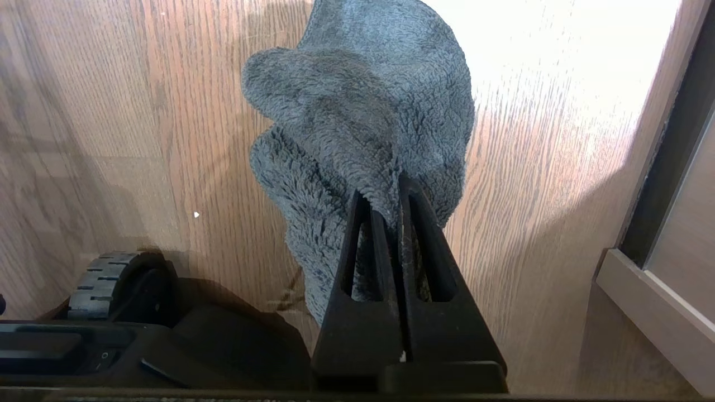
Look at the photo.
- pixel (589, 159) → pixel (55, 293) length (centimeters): 82.7
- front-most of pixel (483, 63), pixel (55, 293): pixel (483, 63)
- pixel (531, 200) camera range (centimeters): 49.5
